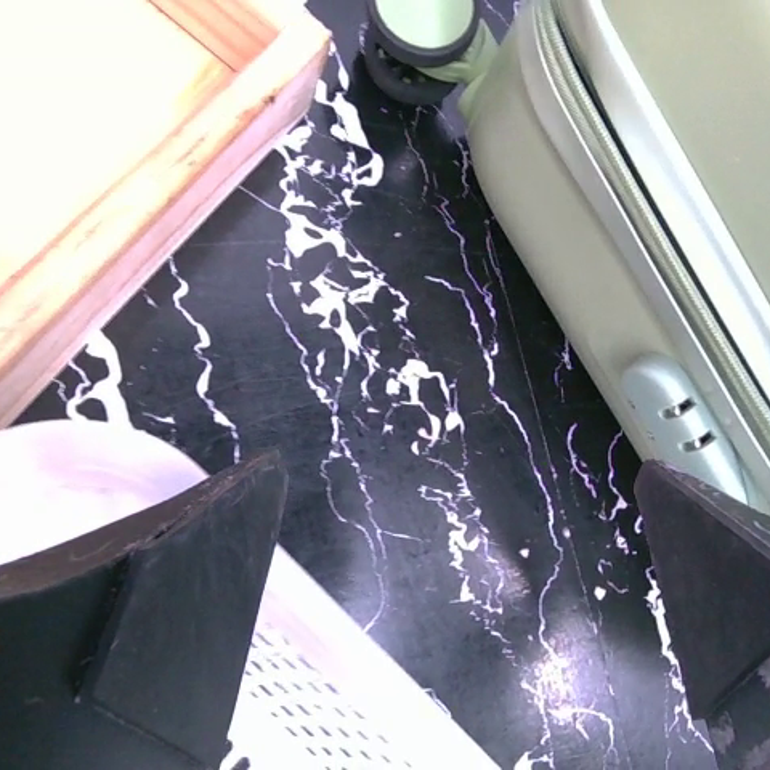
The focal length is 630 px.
- If a tool sits on the left side of the luggage at pixel column 729, row 185 in the camera's view and pushes it sideways, will the luggage at pixel column 729, row 185 move away from the gripper? Format: JSON
- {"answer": "yes"}
- Of the gripper's left or right sides in the wrist camera view, which one lacks the luggage at pixel column 729, row 185? Format: JSON
- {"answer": "left"}
- Should the camera pan left to bring the wooden tray at pixel column 114, row 116 to the centre of the shot? Format: JSON
- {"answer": "yes"}
